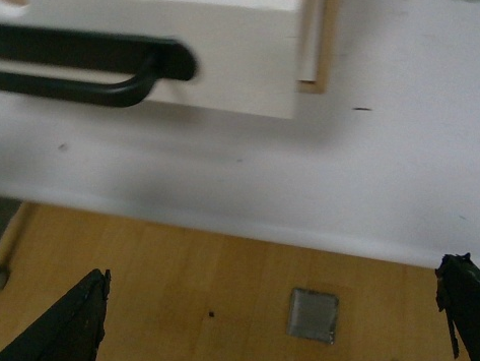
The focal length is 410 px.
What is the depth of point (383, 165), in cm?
35.5
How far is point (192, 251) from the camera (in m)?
1.176
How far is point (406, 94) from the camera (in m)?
0.392
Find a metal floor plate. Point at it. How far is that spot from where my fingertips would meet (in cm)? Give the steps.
Where the fingertips would meet: pixel (253, 270), depth ≈ 10.0 cm
Metal floor plate: pixel (313, 314), depth ≈ 104.2 cm
Ahead = object depth - fingertip depth = 104.2 - 10.0 = 94.2 cm
Right of the fingertips ≈ 22.8 cm
Down from the fingertips ≈ 32.6 cm
Total distance = √(ahead² + right² + down²) = √(94.2² + 22.8² + 32.6²) = 102.3 cm
